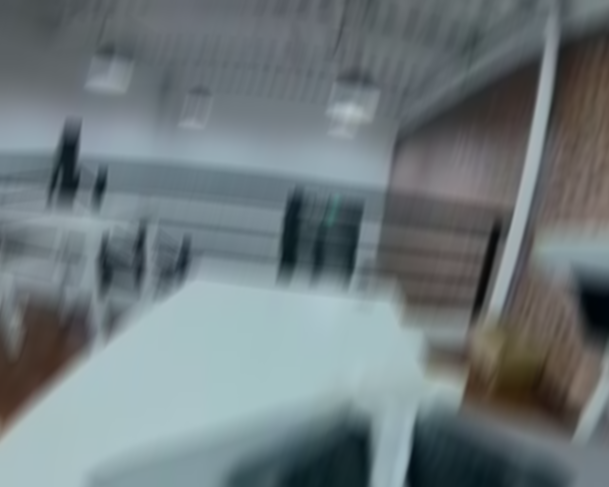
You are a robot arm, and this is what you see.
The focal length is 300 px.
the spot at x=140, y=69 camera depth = 4.87 m
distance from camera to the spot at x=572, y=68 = 1.18 m
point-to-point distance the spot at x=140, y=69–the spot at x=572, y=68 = 6.22 m
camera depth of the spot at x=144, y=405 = 0.36 m
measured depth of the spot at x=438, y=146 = 3.38 m
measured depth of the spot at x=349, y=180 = 5.87 m
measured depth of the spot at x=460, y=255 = 2.55 m
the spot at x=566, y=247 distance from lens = 0.15 m
